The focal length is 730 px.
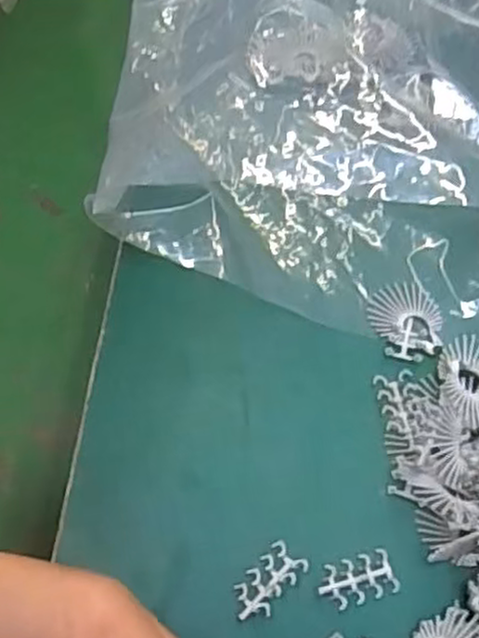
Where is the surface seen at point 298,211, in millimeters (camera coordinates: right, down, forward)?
(34, -65, 451)

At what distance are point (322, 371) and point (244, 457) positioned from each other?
0.07 metres

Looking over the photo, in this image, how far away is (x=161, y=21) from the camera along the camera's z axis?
1.505 ft

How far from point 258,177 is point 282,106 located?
5.6 centimetres

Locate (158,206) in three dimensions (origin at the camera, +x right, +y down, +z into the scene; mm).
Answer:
(-46, -62, 404)

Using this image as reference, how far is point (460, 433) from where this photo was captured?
37.6 centimetres

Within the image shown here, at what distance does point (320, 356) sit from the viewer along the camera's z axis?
40.6cm

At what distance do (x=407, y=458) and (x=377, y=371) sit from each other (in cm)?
5.2

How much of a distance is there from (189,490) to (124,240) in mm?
139

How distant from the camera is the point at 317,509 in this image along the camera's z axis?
369mm

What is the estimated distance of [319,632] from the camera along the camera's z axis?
0.34 metres

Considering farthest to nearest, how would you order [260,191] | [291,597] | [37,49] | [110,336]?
[37,49] → [260,191] → [110,336] → [291,597]

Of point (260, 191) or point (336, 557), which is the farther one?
point (260, 191)

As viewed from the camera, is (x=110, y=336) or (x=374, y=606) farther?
(x=110, y=336)

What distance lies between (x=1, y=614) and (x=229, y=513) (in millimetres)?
186

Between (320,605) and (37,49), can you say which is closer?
(320,605)

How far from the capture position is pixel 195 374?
0.39 m

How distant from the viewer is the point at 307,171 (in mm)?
458

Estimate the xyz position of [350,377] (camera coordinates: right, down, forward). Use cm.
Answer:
(5.9, 3.2, 40.4)

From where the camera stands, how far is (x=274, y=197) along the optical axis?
0.45 metres

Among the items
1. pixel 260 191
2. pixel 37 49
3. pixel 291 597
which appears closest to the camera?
pixel 291 597

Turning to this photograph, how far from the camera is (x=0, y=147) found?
4.317ft

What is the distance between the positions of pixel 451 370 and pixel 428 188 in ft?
0.34
